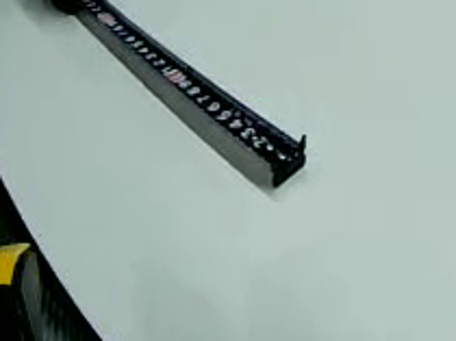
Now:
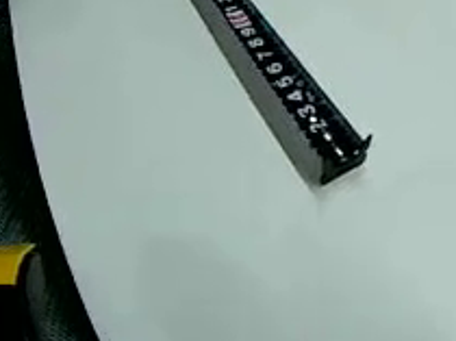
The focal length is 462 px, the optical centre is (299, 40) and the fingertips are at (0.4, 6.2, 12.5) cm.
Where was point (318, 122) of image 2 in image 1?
[259, 139]
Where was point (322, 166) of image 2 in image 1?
[271, 171]
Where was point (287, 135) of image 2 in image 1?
[236, 155]
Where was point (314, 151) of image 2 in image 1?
[262, 160]
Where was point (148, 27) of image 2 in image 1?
[98, 97]
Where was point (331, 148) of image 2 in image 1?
[275, 155]
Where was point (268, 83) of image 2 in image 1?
[211, 119]
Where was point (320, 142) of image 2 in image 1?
[265, 153]
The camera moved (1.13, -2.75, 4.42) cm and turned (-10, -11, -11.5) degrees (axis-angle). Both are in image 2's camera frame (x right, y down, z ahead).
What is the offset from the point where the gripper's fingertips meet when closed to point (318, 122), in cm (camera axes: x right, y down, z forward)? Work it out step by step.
In image 1: (259, 139)
Lens distortion: small
Corrected for the turn = (259, 139) rotated by (10, 11, 11.5) degrees = (337, 56)
Shift in y = 56 - 122 = -66 px
Pixels from centre = 56 - 40 = 16 px
Depth = (focal length * move down - pixels from centre * move ahead) / shift = (462 * (-2.75) - 16 * 4.42) / (-66) = (-1270.5 - 70.72) / (-66) = -1341.22 / (-66) = 20.3 cm
Right of the camera = (x - centre x) * depth / focal length = (318 - 299) * 20.3 / 462 = 0.8 cm
Down from the camera = (y - centre y) * depth / focal length = (122 - 40) * 20.3 / 462 = 3.6 cm
Offset = (right, down, depth) - fingertips = (0.8, 3.6, 20.3) - (0.4, 6.2, 12.5) = (0.4, -2.6, 7.8) cm
Is that point where the fingertips would close? no
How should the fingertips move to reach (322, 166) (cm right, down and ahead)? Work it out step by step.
In image 1: (271, 171)
Lens distortion: small
Corrected for the turn = (271, 171) rotated by (10, 11, 11.5) degrees = (342, 89)
Shift in y = 89 - 166 = -77 px
Pixels from centre = 89 - 40 = 49 px
Depth = (focal length * move down - pixels from centre * move ahead) / shift = (462 * (-2.75) - 49 * 4.42) / (-77) = (-1270.5 - 216.58) / (-77) = -1487.08 / (-77) = 19.3 cm
Right of the camera = (x - centre x) * depth / focal length = (322 - 299) * 19.3 / 462 = 1.0 cm
Down from the camera = (y - centre y) * depth / focal length = (166 - 40) * 19.3 / 462 = 5.3 cm
Offset = (right, down, depth) - fingertips = (1.0, 5.3, 19.3) - (0.4, 6.2, 12.5) = (0.6, -0.9, 6.8) cm
Is that point where the fingertips would close? no
